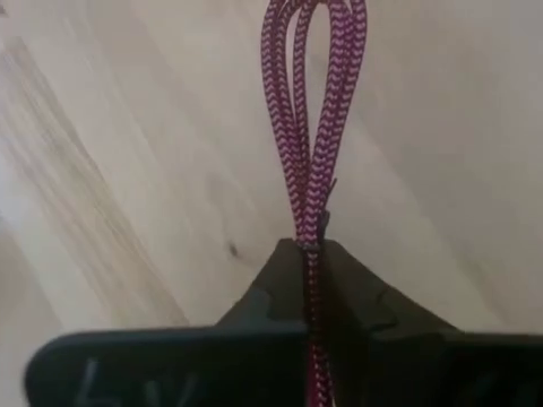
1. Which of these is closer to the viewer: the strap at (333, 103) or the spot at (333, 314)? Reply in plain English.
Looking at the strap at (333, 103) and the spot at (333, 314), what sits nearer the lens is the spot at (333, 314).
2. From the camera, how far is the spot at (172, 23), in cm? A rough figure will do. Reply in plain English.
Looking through the camera, the spot at (172, 23) is about 14 cm away.
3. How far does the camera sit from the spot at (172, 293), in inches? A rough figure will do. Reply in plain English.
The distance from the camera to the spot at (172, 293) is 5 in.
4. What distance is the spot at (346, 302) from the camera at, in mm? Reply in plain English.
In camera coordinates, the spot at (346, 302) has a depth of 68 mm.
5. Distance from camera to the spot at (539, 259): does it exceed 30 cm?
No
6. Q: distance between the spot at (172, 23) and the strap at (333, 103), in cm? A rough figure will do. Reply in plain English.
The spot at (172, 23) and the strap at (333, 103) are 8 cm apart.
